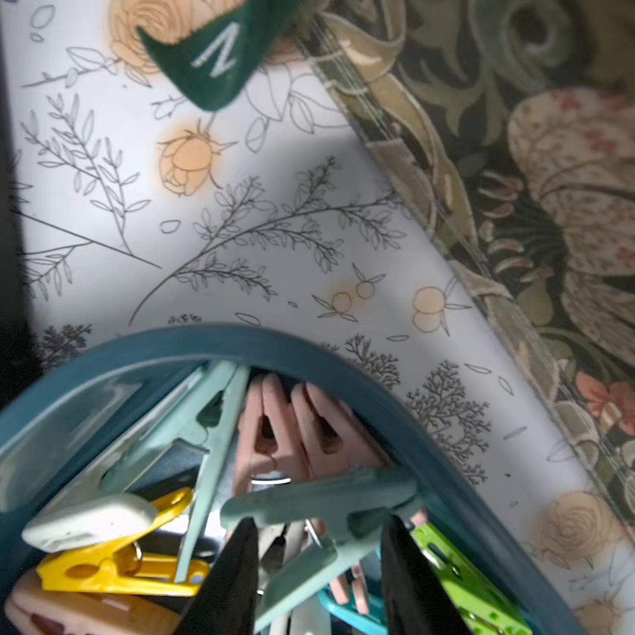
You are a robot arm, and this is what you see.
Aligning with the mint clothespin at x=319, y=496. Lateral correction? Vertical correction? Right: 0.0 centimetres / up: 0.4 centimetres.
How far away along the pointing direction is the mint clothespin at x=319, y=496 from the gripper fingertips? About 0.8 centimetres.
